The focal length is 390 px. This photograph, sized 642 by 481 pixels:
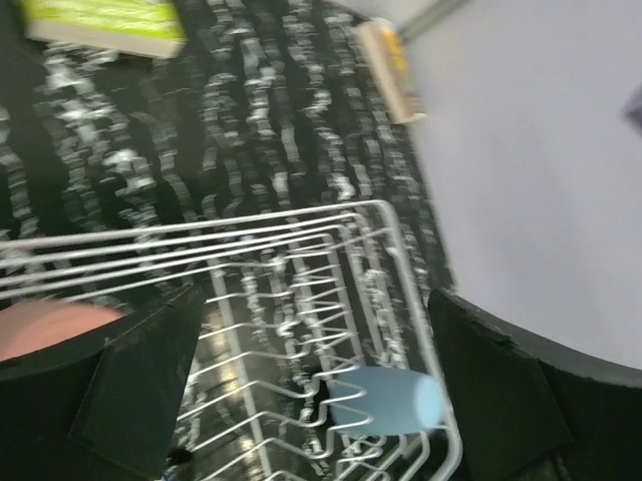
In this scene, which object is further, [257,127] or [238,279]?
[257,127]

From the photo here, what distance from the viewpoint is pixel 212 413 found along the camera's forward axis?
1.219ft

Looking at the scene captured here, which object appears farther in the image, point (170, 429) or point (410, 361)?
point (410, 361)

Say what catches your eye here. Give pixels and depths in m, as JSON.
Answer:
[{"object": "salmon cup", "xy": [48, 323], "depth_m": 0.176}]

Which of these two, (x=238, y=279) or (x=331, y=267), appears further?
(x=331, y=267)

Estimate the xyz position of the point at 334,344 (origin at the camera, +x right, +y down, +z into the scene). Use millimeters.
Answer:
(16, 129, 503)

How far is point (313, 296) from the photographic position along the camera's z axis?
0.499 m

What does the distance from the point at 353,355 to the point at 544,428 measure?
0.462m

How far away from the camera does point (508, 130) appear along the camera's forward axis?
74.1 centimetres

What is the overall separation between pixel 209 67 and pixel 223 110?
5.6 cm

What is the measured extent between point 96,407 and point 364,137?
0.642m

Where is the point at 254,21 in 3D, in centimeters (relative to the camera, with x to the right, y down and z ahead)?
(-9.6, -31.5, 54.8)

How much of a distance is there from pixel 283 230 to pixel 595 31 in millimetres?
610

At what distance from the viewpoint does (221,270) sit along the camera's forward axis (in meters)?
0.417

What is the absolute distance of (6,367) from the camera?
69mm

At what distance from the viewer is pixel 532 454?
7.8cm

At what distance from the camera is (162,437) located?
0.360ft

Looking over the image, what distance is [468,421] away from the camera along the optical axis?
0.360 ft
